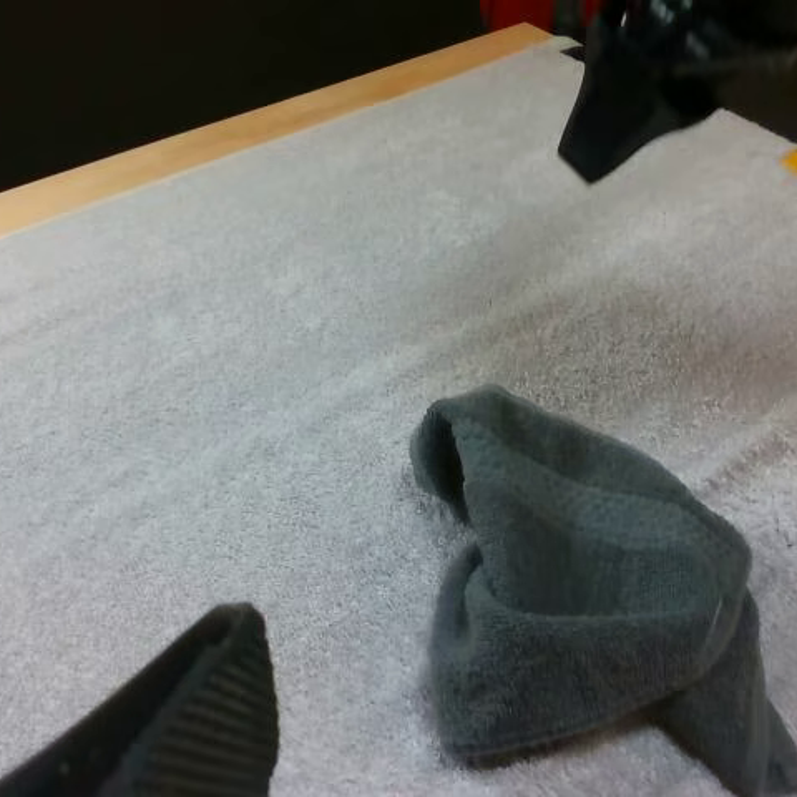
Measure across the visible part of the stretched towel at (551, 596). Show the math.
Real size ≈ 13.3 cm
Endpoints: (437, 607), (746, 580)
Size in the image = sqrt((746 - 437)^2 + (607 - 580)^2) = 310 px
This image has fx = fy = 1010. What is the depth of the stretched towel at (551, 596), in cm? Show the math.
Distance = focal length * real size / size in the image = 1010 * 13.3 / 310 = 43.3 cm
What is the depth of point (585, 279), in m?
0.634
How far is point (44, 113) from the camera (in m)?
0.754
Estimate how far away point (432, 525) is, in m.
0.481
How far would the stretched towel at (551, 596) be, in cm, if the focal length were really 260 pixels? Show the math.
Distance = focal length * real size / size in the image = 260 * 13.3 / 310 = 11.2 cm
